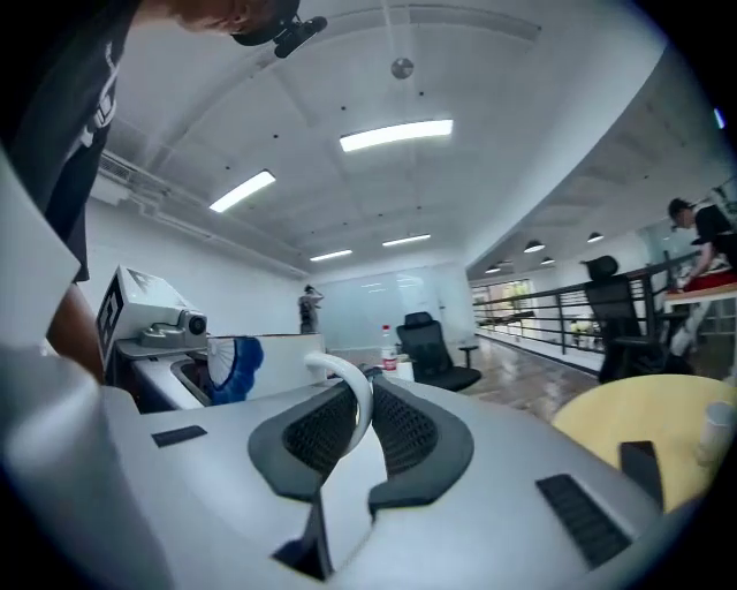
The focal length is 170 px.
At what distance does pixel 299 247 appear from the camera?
5.437 meters

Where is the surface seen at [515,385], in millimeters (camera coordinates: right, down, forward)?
(1755, 1094, 1520)

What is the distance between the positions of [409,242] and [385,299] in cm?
207.4

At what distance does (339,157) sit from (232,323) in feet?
13.581

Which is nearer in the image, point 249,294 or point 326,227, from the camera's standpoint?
point 249,294

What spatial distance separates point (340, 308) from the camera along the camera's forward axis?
5792 mm

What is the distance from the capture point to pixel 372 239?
587.7 cm

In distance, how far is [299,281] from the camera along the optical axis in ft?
20.204

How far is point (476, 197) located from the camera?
3349 millimetres

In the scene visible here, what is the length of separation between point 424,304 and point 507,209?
3433 millimetres

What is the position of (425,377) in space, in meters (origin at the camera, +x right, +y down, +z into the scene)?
(0.569, 0.809, 1.509)

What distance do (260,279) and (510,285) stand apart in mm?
7311

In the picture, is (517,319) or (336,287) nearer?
(517,319)

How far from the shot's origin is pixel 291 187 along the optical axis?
10.391 feet

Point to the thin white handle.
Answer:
[364,399]

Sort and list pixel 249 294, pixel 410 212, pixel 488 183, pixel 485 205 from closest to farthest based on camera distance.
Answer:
pixel 488 183
pixel 485 205
pixel 249 294
pixel 410 212

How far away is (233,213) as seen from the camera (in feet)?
10.557

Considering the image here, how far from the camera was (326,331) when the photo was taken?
574.8cm
